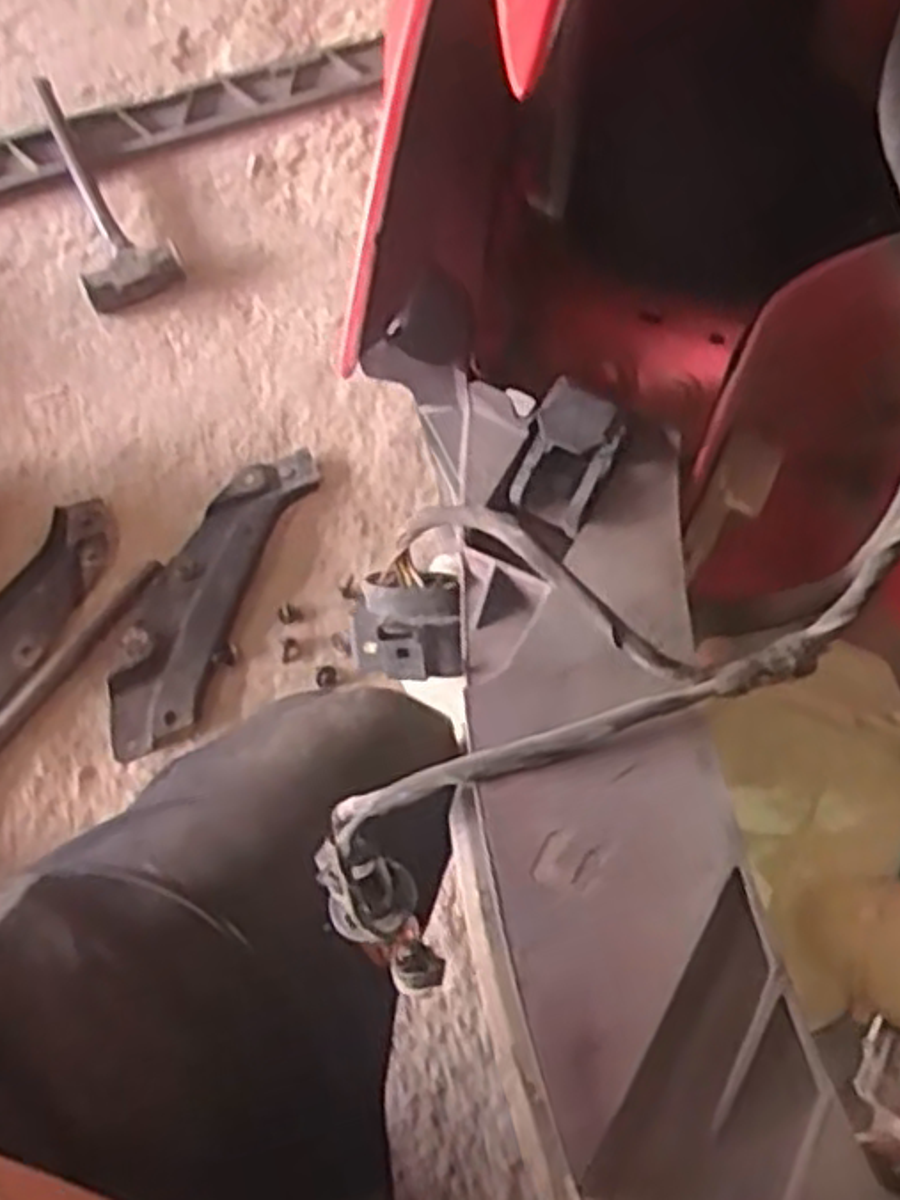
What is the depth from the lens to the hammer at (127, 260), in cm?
117.6
